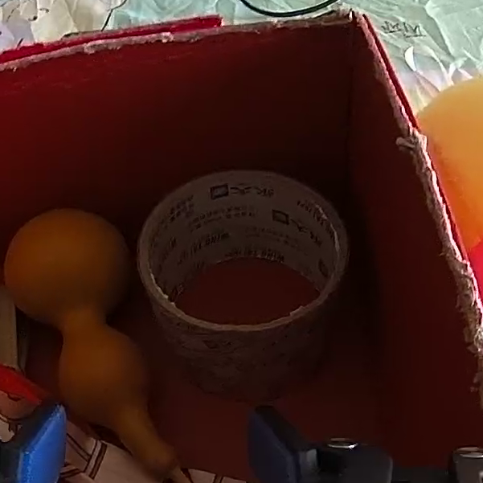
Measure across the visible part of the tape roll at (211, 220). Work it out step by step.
True size: about 9.7 cm
Edge pixels: (202, 389), (266, 172)
Apparent size = sqrt((266 - 202)^2 + (389 - 172)^2) = 226 px
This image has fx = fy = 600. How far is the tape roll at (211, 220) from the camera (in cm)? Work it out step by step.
Depth = focal length * true size / apparent size = 600 * 9.7 / 226 = 25.8 cm
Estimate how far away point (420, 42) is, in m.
0.382
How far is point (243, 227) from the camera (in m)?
0.282
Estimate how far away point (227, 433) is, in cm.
24.6
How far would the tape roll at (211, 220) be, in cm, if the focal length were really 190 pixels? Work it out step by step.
Depth = focal length * true size / apparent size = 190 * 9.7 / 226 = 8.2 cm
